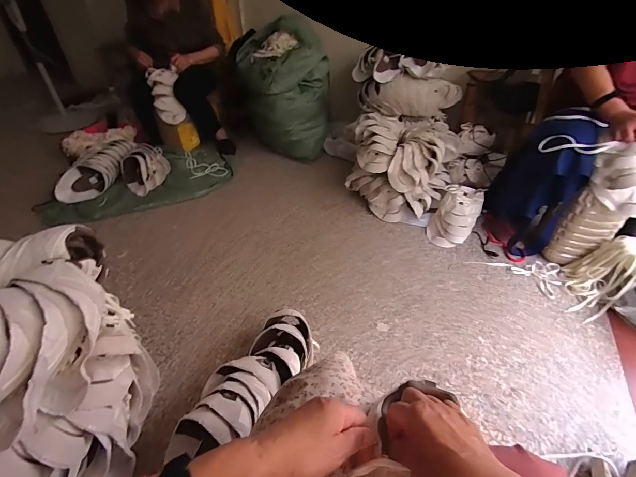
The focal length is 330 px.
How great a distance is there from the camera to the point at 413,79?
155.9 cm

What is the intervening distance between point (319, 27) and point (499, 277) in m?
1.480

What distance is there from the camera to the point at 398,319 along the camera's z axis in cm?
101.3

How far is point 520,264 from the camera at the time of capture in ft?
3.902

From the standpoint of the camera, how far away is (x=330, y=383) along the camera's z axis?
1.371 ft

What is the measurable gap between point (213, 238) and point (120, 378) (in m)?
0.740

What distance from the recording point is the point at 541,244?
1202 millimetres

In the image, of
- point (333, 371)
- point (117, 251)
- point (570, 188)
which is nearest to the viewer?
point (333, 371)

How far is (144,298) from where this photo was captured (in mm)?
1057

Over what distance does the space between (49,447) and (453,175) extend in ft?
4.949

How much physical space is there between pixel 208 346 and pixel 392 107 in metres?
1.389

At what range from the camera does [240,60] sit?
5.399 ft

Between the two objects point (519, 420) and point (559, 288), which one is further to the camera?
point (559, 288)

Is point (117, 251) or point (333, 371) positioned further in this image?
point (117, 251)

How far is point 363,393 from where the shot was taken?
0.424 meters

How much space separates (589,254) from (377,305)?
0.755 metres

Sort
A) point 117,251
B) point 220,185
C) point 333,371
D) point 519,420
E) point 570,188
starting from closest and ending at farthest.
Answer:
1. point 333,371
2. point 519,420
3. point 570,188
4. point 117,251
5. point 220,185

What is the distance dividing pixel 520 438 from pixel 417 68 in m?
1.517

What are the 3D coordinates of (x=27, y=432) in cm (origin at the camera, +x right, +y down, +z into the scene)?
(-40.3, 26.8, 46.1)

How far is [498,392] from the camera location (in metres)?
0.842

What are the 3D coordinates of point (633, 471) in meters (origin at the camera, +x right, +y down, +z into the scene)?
(0.617, 0.455, 0.650)

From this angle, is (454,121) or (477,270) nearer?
(477,270)

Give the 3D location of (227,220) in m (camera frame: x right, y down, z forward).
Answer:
(-0.383, -0.077, 1.390)
